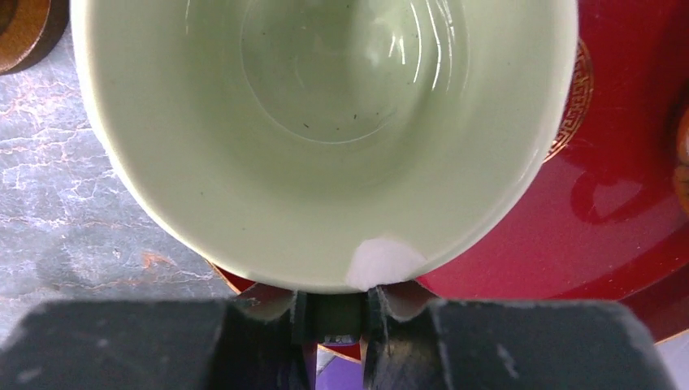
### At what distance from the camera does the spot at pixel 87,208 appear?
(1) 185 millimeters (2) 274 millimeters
1

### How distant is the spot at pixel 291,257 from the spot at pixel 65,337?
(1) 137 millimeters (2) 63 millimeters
2

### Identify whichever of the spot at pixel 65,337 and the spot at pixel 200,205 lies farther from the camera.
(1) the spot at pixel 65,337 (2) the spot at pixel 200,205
2

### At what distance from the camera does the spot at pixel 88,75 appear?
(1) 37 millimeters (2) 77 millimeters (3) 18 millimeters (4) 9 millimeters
2

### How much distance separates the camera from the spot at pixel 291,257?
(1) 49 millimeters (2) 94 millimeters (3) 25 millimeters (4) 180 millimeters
2

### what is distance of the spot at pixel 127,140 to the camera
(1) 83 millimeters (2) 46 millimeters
1

